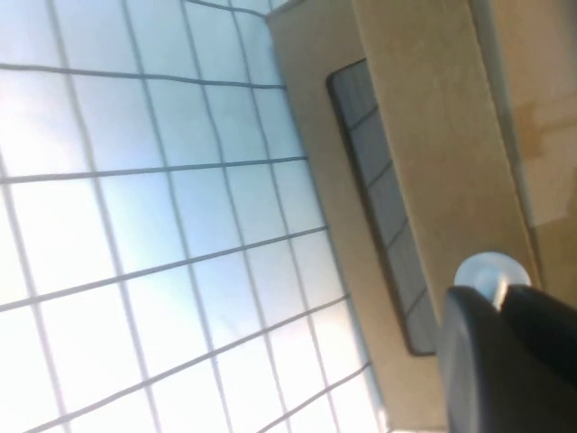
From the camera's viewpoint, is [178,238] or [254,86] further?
[254,86]

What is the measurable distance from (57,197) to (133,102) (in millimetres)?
70

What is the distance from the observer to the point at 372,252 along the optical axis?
0.351 meters

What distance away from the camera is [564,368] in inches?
3.53

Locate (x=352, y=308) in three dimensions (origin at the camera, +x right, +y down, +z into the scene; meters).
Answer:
(0.050, 0.060, 0.384)

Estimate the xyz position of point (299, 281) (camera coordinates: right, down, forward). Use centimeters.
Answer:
(1.2, 3.8, 35.0)

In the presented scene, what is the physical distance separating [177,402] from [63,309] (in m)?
0.073

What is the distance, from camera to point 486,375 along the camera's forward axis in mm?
82

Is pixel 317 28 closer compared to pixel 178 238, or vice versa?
pixel 178 238

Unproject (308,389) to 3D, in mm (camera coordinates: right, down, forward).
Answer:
(17, 102, 335)

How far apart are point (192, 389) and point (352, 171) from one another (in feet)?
0.539

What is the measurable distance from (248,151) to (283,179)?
33 mm

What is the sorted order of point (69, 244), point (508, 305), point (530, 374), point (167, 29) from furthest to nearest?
point (167, 29) → point (69, 244) → point (508, 305) → point (530, 374)

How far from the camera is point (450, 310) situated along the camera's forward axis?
11.6cm

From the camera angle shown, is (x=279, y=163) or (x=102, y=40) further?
(x=279, y=163)

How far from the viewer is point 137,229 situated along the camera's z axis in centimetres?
27.1

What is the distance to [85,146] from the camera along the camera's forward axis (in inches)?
10.23

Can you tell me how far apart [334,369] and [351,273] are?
6.3cm

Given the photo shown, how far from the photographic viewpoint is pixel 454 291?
0.114 m

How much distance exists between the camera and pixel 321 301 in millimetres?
362

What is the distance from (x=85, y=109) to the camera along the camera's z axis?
264 mm

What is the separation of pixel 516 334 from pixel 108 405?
0.198 metres

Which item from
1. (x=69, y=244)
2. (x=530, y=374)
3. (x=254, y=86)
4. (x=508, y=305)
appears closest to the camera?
(x=530, y=374)
